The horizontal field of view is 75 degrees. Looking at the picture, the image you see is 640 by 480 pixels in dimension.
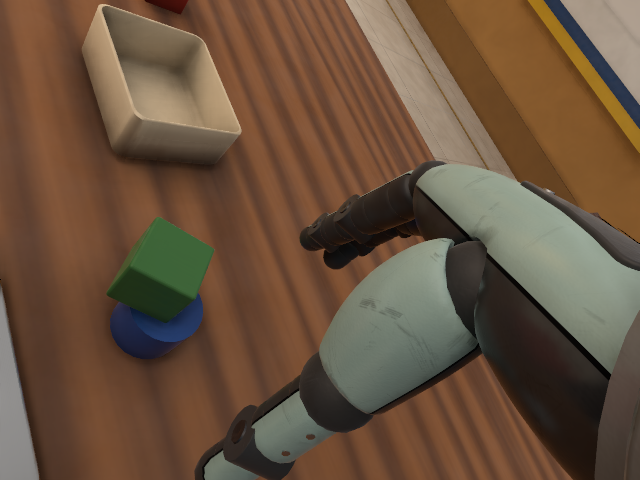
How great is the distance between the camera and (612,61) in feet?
12.256

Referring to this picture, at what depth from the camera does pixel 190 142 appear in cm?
35.6

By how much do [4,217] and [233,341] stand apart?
17.2 centimetres

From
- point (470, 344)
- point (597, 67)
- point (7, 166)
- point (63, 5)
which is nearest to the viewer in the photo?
point (470, 344)

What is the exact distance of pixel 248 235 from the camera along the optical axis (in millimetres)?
393

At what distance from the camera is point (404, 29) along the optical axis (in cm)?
436.1

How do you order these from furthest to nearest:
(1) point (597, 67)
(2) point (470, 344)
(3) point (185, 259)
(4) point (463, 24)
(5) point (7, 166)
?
1. (4) point (463, 24)
2. (1) point (597, 67)
3. (5) point (7, 166)
4. (3) point (185, 259)
5. (2) point (470, 344)

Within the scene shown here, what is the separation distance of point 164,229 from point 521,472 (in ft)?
1.642

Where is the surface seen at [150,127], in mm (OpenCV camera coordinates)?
(-129, -86, 320)

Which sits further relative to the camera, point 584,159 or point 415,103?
point 584,159

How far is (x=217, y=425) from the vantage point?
28.7cm

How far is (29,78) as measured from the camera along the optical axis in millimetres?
322

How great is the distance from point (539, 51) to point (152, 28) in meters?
4.859

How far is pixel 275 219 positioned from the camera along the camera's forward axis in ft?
1.406

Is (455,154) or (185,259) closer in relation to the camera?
(185,259)

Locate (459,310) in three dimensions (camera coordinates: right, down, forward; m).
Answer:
(0.025, 0.013, 0.075)

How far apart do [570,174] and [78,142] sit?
4683 millimetres

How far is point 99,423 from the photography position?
243 mm

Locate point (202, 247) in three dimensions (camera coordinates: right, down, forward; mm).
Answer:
(-72, 5, 257)

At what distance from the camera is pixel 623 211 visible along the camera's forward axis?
387.4 cm

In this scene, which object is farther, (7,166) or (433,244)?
(7,166)

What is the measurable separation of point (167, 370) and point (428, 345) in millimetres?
250

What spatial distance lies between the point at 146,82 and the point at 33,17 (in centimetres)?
9.6
